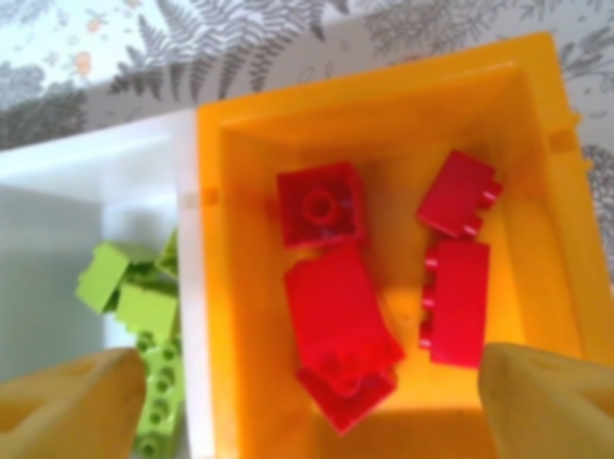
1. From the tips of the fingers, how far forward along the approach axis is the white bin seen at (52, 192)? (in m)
0.124 meters
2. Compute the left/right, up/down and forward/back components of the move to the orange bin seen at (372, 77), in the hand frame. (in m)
right 0.021 meters, up 0.050 meters, forward 0.075 meters
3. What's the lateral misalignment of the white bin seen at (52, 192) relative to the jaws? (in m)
left 0.127 meters
